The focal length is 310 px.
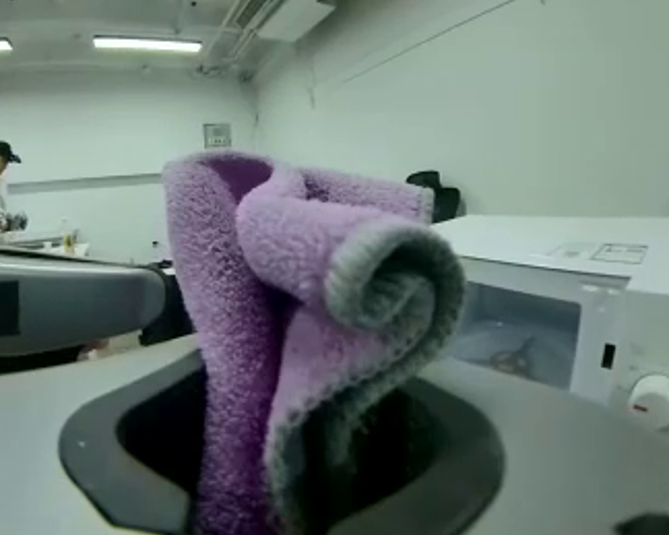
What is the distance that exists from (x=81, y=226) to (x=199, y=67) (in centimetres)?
295.4

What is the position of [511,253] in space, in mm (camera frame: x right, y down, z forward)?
(193, -9, 331)

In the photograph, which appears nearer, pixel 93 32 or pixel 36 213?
pixel 93 32

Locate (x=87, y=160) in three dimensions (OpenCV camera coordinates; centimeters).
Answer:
(-342.2, -132.4, 336.1)

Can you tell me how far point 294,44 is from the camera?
3295mm

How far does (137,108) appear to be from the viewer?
11.699 ft

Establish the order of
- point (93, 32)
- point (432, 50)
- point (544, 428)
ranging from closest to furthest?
point (544, 428) → point (432, 50) → point (93, 32)

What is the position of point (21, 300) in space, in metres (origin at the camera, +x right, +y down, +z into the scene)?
(-0.093, 0.016, 0.070)

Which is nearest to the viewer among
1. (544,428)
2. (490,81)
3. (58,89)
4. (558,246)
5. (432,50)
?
(544,428)

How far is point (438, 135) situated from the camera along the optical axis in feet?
7.132

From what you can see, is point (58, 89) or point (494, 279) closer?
point (494, 279)

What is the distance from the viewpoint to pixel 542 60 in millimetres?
1435

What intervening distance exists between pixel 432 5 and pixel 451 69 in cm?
55.9

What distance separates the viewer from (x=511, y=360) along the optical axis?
0.501 meters

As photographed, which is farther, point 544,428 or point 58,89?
point 58,89

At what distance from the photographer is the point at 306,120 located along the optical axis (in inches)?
137.49

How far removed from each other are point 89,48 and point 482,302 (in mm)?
4869

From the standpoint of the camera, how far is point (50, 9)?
1756 millimetres

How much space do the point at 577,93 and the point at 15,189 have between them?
587.4cm

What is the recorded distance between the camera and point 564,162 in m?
1.555

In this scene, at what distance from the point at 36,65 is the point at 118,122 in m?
1.427

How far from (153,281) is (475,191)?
7.527 ft

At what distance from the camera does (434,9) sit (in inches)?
71.44
